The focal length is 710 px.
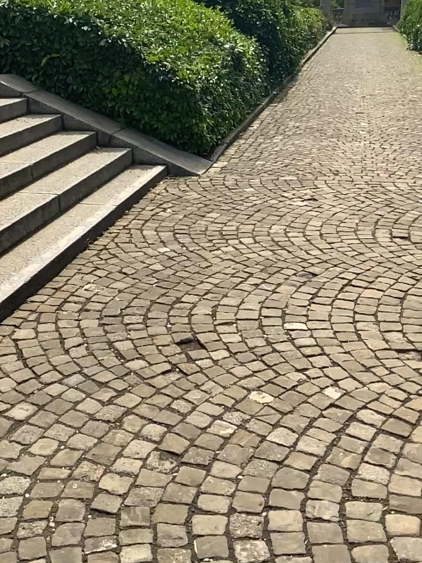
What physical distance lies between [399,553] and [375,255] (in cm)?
250

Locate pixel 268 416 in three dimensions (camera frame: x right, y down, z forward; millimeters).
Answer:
(211, 494, 2686)

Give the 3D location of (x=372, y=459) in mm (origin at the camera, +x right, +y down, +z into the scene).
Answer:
(529, 583, 2425)

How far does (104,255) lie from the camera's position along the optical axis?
4287 millimetres

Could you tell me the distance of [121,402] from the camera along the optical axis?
9.14ft

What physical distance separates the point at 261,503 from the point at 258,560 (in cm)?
23

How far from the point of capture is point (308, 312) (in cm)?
353

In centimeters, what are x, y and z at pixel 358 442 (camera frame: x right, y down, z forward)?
(50, 55, 252)

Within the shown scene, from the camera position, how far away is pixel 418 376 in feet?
9.62

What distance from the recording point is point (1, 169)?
488 cm

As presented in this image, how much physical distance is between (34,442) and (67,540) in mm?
522

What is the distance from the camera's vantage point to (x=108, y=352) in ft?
10.4

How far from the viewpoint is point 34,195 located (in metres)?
4.74

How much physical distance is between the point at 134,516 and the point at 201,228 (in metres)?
2.91

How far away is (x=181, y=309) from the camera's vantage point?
3588 millimetres

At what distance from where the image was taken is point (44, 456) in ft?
8.07
